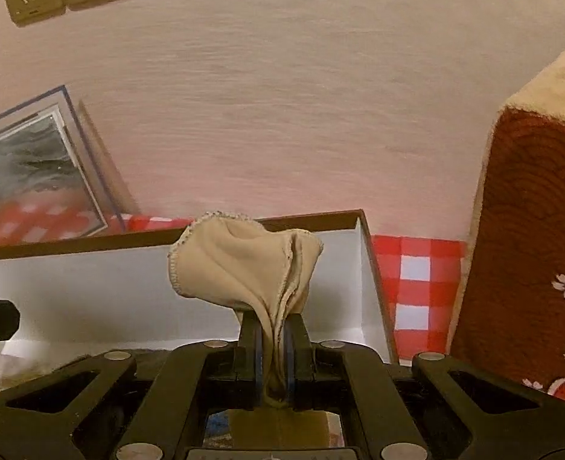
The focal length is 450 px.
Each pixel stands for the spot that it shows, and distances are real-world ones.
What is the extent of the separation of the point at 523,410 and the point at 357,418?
1.13 inches

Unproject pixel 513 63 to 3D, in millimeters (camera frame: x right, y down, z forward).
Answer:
(180, -127, 299)

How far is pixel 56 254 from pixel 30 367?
0.442 feet

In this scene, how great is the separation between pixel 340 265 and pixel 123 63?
0.283 m

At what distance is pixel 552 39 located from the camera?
27.6cm

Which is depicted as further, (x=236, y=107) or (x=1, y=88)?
(x=1, y=88)

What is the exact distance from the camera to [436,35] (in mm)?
307

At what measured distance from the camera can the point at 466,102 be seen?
333 millimetres

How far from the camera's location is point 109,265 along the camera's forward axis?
0.304 meters

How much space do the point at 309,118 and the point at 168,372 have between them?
0.330 meters

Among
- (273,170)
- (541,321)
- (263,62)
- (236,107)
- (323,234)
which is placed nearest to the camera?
(541,321)

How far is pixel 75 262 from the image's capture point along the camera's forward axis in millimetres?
303

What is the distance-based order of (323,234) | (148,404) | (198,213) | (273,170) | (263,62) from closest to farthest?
(148,404) < (323,234) < (263,62) < (273,170) < (198,213)

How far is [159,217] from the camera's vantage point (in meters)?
0.504

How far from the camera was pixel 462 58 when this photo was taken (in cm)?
31.2

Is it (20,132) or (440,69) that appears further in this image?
(20,132)

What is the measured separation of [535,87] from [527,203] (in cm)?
4.7

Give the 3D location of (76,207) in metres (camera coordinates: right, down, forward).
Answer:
(-0.214, -0.022, 0.436)

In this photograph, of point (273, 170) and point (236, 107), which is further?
point (273, 170)

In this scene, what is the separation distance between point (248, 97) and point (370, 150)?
11.8 centimetres

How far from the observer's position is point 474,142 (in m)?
0.353

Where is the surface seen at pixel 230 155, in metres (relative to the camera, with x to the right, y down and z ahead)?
(-0.051, -0.072, 0.436)

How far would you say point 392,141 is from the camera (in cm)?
37.7
